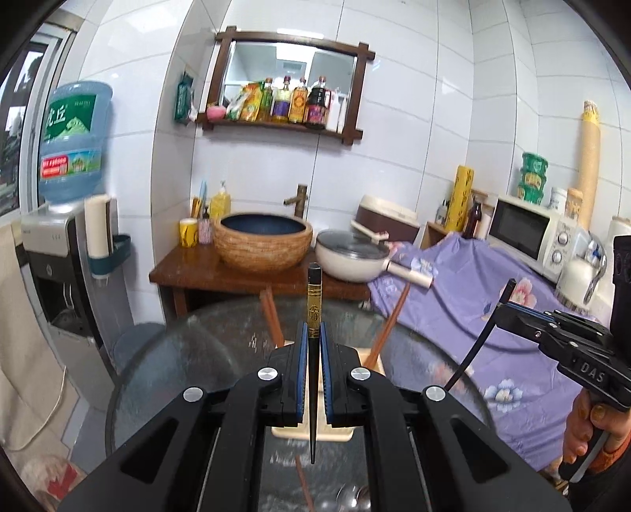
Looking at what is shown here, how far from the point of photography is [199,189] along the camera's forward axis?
1.045 meters

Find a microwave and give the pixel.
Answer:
(528, 232)

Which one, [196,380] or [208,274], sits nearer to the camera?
[196,380]

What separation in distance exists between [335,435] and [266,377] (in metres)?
0.345

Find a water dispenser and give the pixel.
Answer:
[67,252]

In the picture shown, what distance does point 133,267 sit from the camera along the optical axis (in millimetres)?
743

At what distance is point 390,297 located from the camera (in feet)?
2.812

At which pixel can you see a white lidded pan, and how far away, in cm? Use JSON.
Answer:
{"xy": [353, 256], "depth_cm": 80.6}

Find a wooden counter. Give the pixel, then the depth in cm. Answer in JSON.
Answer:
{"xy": [205, 275], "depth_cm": 76.3}

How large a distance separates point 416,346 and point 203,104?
1289 millimetres

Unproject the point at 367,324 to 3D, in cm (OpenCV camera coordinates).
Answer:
(14.9, 16.9, 65.9)

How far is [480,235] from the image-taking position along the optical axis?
0.970m

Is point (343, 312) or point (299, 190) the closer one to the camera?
point (343, 312)

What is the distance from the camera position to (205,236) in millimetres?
1002

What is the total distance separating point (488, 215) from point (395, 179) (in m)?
0.523

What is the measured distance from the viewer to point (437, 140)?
1100 millimetres

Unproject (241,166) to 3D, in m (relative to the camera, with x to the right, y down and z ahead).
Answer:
(-0.347, -0.465, 1.041)

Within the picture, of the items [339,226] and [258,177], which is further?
[339,226]

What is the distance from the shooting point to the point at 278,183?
43.33 inches

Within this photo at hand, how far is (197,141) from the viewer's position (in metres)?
0.949

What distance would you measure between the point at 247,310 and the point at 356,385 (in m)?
0.604

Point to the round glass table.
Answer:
[189, 354]

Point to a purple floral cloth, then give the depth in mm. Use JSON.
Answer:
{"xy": [473, 299], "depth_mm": 800}
